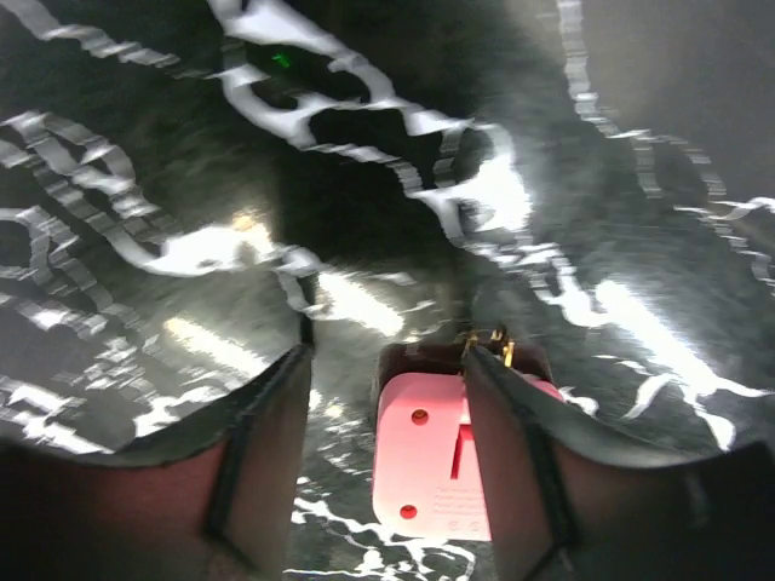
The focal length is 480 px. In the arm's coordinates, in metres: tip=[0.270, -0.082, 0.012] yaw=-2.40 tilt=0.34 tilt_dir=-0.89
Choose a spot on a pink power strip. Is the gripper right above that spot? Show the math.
Pink power strip: at (426, 493)
Spot straight below the gripper: (386, 344)
Offset right in the image ≈ 0.012 m
Offset up in the image ≈ -0.043 m
Image right, in the arm's axes = (cos(yaw), sin(yaw)) = (cos(-2.40), sin(-2.40)) = (-0.737, -0.675)
Image up, in the arm's axes = (-sin(yaw), cos(yaw)) = (0.675, -0.737)
Move = offset right * image right + offset up * image up = 0.012 * (-0.737, -0.675) + (-0.043) * (0.675, -0.737) = (-0.038, 0.024) m
New position = tip + move = (0.270, -0.082) + (-0.038, 0.024) = (0.232, -0.058) m
Length of the move = sqrt((-0.038)^2 + 0.024^2) = 0.045 m
Lined up (within 0.02 m)? 0.045 >= 0.02, so no
